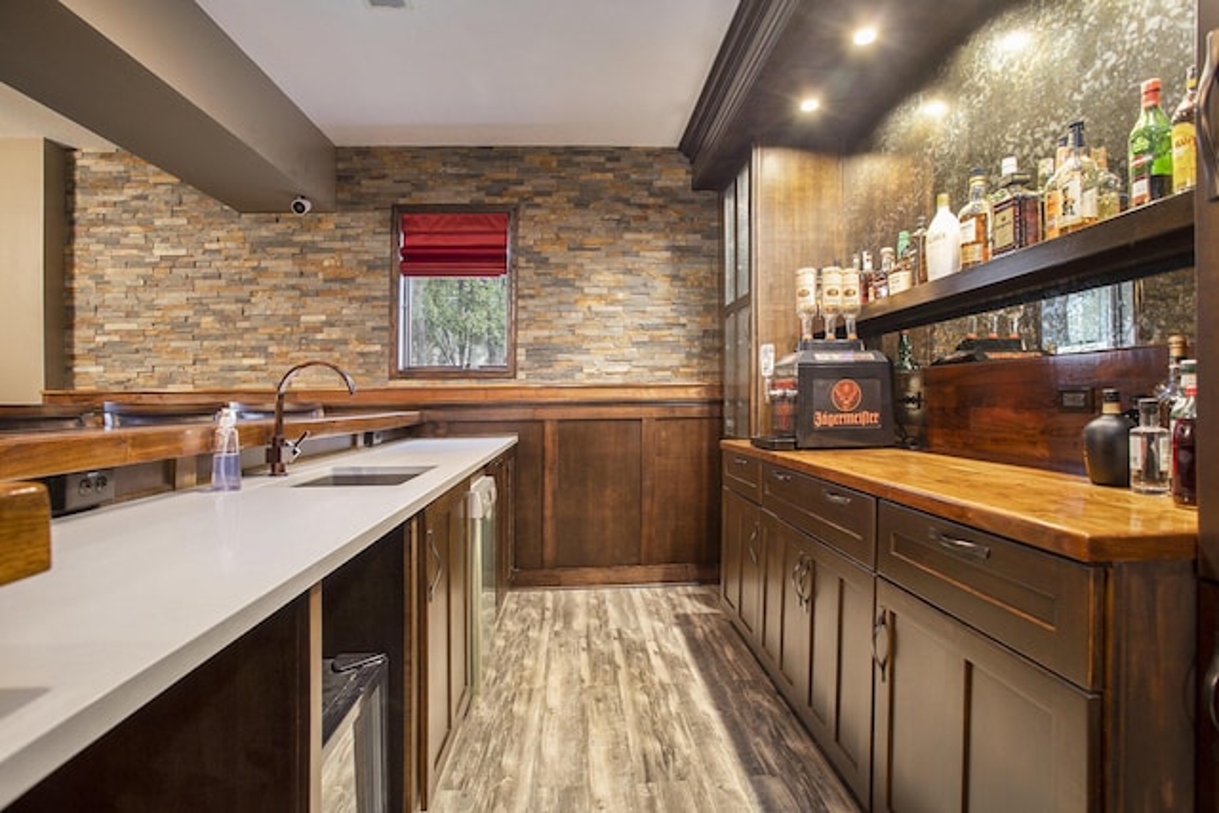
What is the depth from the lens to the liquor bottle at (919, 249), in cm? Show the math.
Opposite edges: (918, 216), (918, 284)
Physical size parallel to the image plane ≈ 25.8 cm
Size in the image = 284 − 216 = 68 px
Focal length ≈ 610 px
Depth = focal length × physical size / size in the image = 610 × 25.8 / 68 = 231.4 cm
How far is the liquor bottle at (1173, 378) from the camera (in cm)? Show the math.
Opposite edges: (1183, 334), (1161, 425)
Physical size parallel to the image plane ≈ 19.1 cm
Size in the image = √((1183 − 1161)² + (425 − 334)²) = 94 px
Depth = focal length × physical size / size in the image = 610 × 19.1 / 94 = 123.9 cm
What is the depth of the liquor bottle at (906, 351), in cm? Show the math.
Opposite edges: (902, 331), (907, 371)
Physical size parallel to the image plane ≈ 17.2 cm
Size in the image = √((907 − 902)² + (371 − 331)²) = 40 px
Depth = focal length × physical size / size in the image = 610 × 17.2 / 40 = 262.3 cm
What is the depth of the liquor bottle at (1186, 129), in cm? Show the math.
Opposite edges: (1188, 67), (1186, 190)
Physical size parallel to the image plane ≈ 25.2 cm
Size in the image = √((1188 − 1186)² + (190 − 67)²) = 123 px
Depth = focal length × physical size / size in the image = 610 × 25.2 / 123 = 125.0 cm
